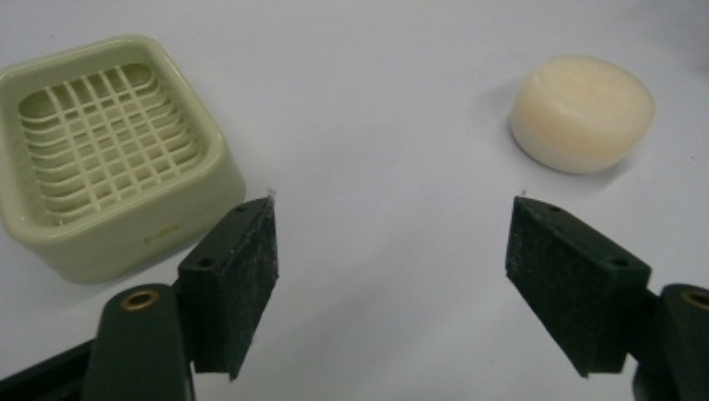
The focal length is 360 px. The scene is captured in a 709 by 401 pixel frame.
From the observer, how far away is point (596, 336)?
0.070 metres

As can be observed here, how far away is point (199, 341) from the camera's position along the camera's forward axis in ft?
0.230

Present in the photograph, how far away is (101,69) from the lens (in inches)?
7.82

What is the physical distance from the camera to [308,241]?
169 mm

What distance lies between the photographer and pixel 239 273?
0.076m

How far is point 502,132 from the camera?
215mm

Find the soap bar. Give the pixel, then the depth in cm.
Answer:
(582,112), 17.8 cm

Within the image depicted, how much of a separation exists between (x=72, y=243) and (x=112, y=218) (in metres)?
0.016

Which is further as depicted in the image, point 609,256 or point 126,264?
point 126,264

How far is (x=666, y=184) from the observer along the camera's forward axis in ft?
0.648

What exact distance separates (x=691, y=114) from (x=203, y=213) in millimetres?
300

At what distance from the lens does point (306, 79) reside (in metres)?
0.236

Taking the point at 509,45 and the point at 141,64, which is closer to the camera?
the point at 141,64

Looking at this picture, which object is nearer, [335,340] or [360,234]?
[335,340]

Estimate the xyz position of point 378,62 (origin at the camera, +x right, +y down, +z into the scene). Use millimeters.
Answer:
(16, -95, 250)

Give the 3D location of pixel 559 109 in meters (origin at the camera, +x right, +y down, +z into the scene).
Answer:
(0.102, -0.046, 0.180)

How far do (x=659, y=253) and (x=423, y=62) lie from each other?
0.176 m

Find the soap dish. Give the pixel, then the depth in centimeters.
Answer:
(107, 151), 17.3 centimeters

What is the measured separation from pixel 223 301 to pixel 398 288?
0.101 metres
